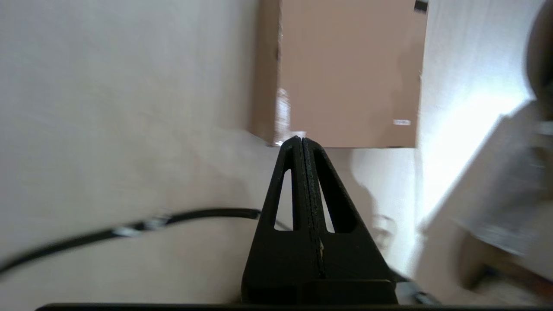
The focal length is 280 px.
Please identify which of the point at column 466, row 278 and the shoebox at column 350, row 74 is nearest the camera. Tell me briefly.
Should be the shoebox at column 350, row 74.
I want to know how far the point at column 486, row 262 is from the shoebox at column 350, row 74. Report lengths in mm. Tell me briefly.
1053 mm
If I'm looking through this camera, how far away is the point at column 88, row 68, in mm? Tell me briefly.
489 mm.
From the camera's point of view, how much farther is the point at column 449, row 107 than the point at column 96, row 255, in mm? Tell me briefly.
Roughly 247 mm.
Please report the distance between the lens and the point at column 520, row 17. Report lengths in mm. Tell me briefly.
That's 836 mm.
Which of these two is further from the camera: the point at column 486, row 262, the point at column 376, row 169? Tell me briefly.
The point at column 486, row 262 is the more distant one.
I'd like to know the distance between the point at column 449, row 107 and the point at column 88, row 68. Report lengths in mm. Tell me briefly.
About 899 mm apart.
